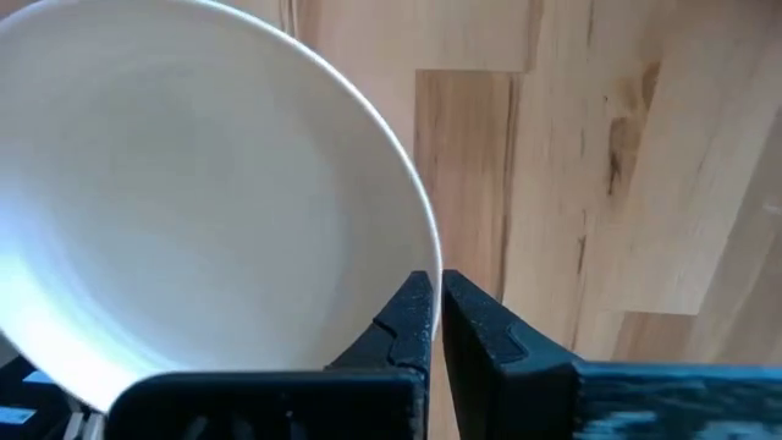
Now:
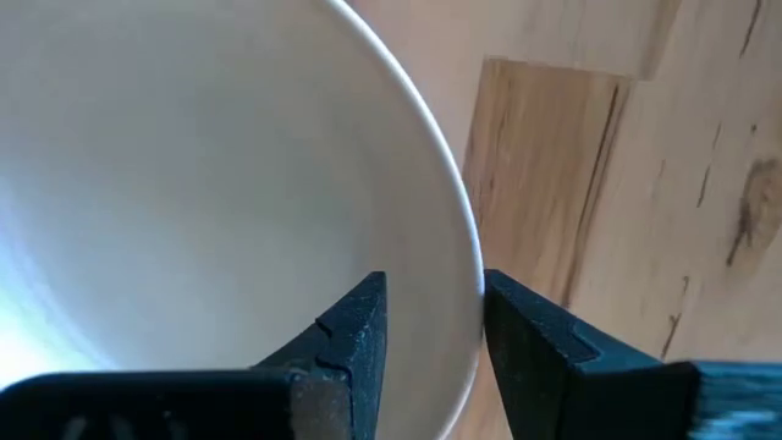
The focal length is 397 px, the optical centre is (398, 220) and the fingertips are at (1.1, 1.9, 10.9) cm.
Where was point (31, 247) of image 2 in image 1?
[69, 255]
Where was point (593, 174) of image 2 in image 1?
[506, 144]
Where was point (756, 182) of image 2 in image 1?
[615, 135]
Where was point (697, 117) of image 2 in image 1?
[568, 95]
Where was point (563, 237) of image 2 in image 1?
[494, 192]
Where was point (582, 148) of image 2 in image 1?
[495, 126]
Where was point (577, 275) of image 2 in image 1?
[509, 220]
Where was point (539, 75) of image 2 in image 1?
[456, 78]
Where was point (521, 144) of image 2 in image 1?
[453, 130]
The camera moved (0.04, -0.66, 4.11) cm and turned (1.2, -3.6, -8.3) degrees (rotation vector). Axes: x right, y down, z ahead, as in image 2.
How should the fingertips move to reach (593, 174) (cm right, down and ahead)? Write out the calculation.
Same point in image 1: (506, 144)
Lens distortion: small
With the camera's turn undone = (506, 144) rotated by (-1.2, 3.6, 8.3) degrees = (542, 170)
Disparity in x = 542 - 593 = -51 px
Pixels from centre = 542 - 398 = 144 px
Depth = (focal length * move right - pixels from centre * move ahead) / disparity = (397 * 0.04 - 144 * 4.11) / (-51) = (15.88 - 591.84) / (-51) = -575.96 / (-51) = 11.3 cm
Right of the camera = (x - centre x) * depth / focal length = (593 - 398) * 11.3 / 397 = 5.6 cm
Down from the camera = (y - centre y) * depth / focal length = (174 - 220) * 11.3 / 397 = -1.3 cm
From the fingertips = (right, down, depth) - fingertips = (5.6, -1.3, 11.3) - (1.1, 1.9, 10.9) = (4.5, -3.2, 0.4) cm
Between the fingers? no
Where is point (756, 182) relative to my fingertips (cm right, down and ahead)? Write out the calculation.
Same point in image 1: (615, 135)
Lens distortion: small
With the camera's turn undone = (615, 135) rotated by (-1.2, 3.6, 8.3) degrees = (658, 176)
Disparity in x = 658 - 756 = -98 px
Pixels from centre = 658 - 398 = 260 px
Depth = (focal length * move right - pixels from centre * move ahead) / disparity = (397 * 0.04 - 260 * 4.11) / (-98) = (15.88 - 1068.6) / (-98) = -1052.72 / (-98) = 10.7 cm
Right of the camera ≈ 9.8 cm
Down from the camera ≈ -1.0 cm
From the fingertips = (right, down, depth) - fingertips = (9.8, -1.0, 10.7) - (1.1, 1.9, 10.9) = (8.7, -2.9, -0.2) cm
Between the fingers? no
